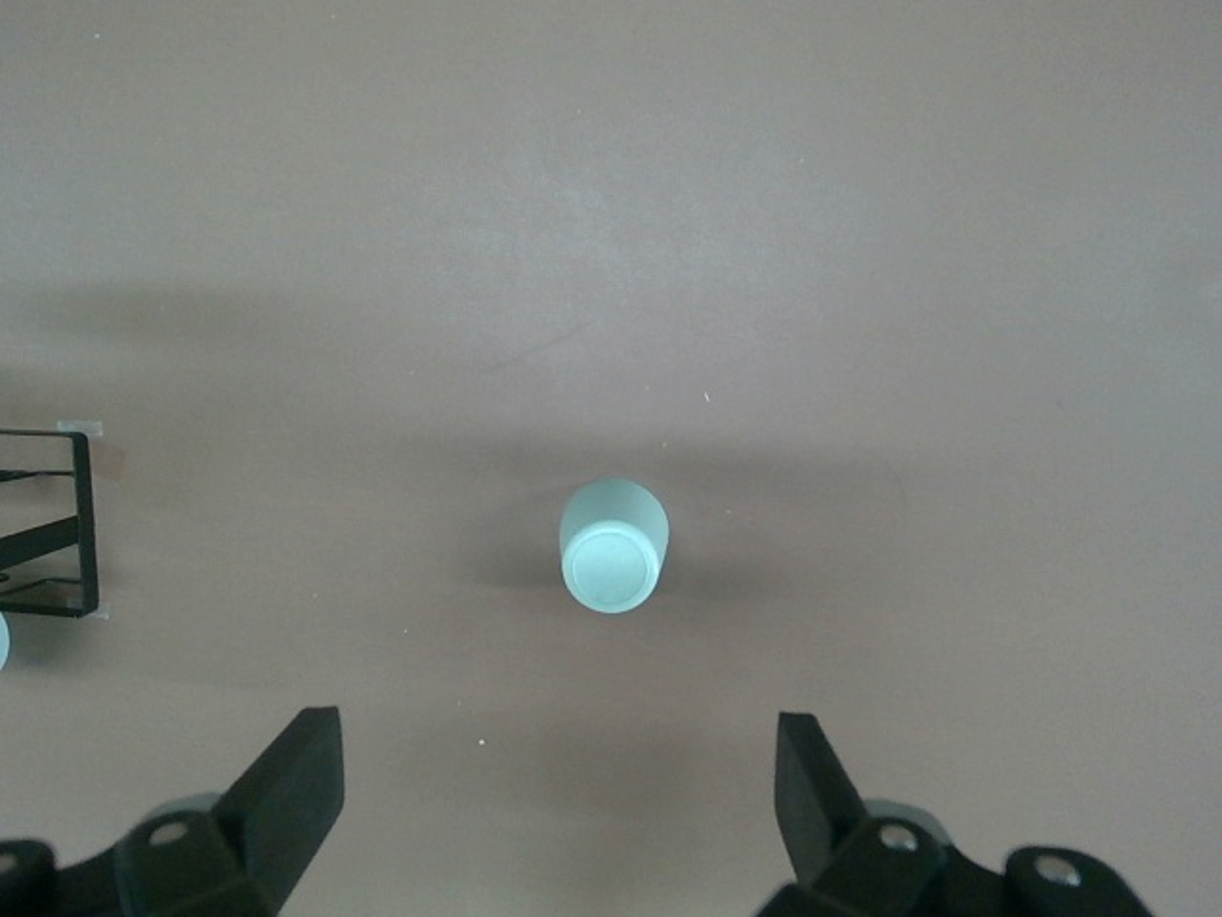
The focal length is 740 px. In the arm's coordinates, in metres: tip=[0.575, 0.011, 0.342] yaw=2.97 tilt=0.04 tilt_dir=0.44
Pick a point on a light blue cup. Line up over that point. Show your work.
Light blue cup: at (613, 524)
Where the gripper would land: (610, 481)
Error right in the image ≈ 0.004 m
Error up in the image ≈ -0.013 m
Image right, in the arm's axes = (cos(yaw), sin(yaw)) = (cos(2.97), sin(2.97)) = (-0.985, 0.171)
Image up, in the arm's axes = (-sin(yaw), cos(yaw)) = (-0.171, -0.985)
Move = error right × image right + error up × image up = 0.004 × (-0.985, 0.171) + (-0.013) × (-0.171, -0.985) = (-0.002, 0.013) m
Goal = tip + move = (0.575, 0.011) + (-0.002, 0.013) = (0.573, 0.024) m
Distance to move = √((-0.002)² + 0.013²) = 0.013 m
Lined up before the move (within 0.02 m)? 0.013 < 0.02, so yes
